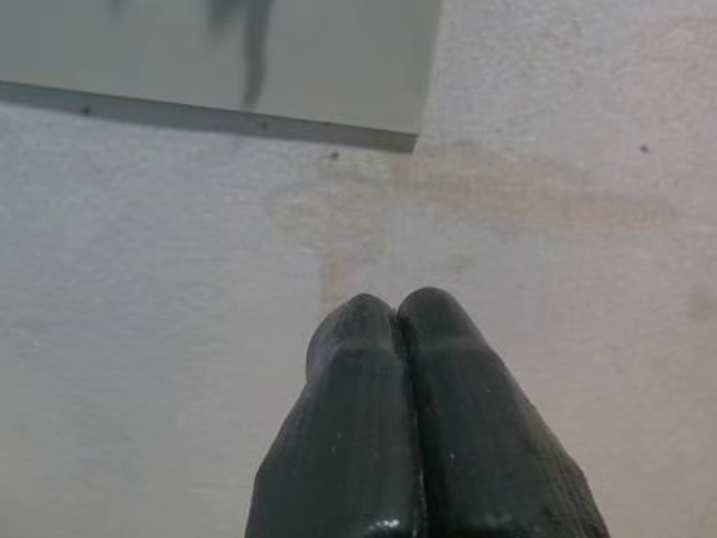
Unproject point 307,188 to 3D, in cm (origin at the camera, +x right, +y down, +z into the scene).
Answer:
(-2.5, -3.7, 29.7)

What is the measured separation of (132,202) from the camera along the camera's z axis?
0.30 meters

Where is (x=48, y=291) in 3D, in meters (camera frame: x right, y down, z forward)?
(-0.165, 0.012, 0.330)

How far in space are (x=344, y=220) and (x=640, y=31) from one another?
0.484ft

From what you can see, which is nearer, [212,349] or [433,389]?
[433,389]

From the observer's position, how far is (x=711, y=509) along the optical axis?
1.214ft

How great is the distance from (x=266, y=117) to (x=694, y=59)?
181 millimetres

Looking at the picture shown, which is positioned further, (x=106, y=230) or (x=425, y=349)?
(x=106, y=230)

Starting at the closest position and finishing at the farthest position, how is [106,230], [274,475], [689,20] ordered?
[274,475] → [689,20] → [106,230]

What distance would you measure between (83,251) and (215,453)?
141 mm

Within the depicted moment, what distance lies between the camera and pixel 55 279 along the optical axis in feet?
1.07

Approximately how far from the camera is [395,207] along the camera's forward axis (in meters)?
0.30

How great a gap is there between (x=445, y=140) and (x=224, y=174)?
103 millimetres

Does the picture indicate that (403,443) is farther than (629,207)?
No

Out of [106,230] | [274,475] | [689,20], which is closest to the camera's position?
[274,475]

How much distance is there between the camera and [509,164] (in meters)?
0.29

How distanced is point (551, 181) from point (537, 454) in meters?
0.24

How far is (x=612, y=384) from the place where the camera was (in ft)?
1.11

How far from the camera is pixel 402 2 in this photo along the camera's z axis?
0.26m

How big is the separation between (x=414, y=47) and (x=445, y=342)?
0.21 m

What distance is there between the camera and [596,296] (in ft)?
1.04

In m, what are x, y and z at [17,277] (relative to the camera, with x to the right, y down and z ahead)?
(-0.181, 0.005, 0.327)

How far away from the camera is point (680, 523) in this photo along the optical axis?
376mm
